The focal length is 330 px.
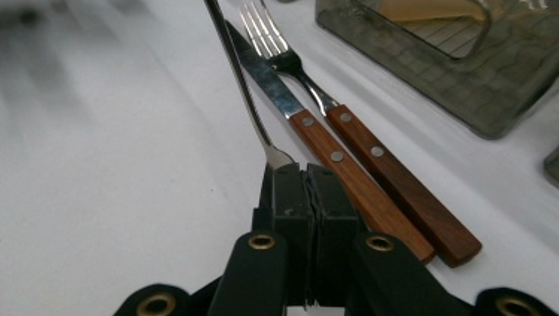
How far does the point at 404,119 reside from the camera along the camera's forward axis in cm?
18.8

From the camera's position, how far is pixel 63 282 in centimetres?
14.1

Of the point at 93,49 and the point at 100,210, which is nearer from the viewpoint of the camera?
the point at 100,210

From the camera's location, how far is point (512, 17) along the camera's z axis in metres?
0.14

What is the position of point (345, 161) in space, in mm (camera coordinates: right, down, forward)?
(32, 2, 160)

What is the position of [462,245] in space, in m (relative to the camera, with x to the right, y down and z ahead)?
(0.076, 0.036, 0.135)

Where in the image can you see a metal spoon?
[236,67]

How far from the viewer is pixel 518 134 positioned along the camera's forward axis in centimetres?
17.9

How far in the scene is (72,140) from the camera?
0.19m

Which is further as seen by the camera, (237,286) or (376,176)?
(376,176)

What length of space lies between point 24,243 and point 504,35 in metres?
0.24

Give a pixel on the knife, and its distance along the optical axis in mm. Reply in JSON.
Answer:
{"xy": [304, 127], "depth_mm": 175}

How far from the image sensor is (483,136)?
17.8cm

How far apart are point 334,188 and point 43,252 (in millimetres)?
147

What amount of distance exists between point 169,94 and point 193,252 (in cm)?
10.8

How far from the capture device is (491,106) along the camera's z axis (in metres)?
0.17

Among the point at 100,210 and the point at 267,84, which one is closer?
the point at 100,210

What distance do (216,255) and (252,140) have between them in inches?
2.62

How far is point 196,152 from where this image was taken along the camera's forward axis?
0.589 feet
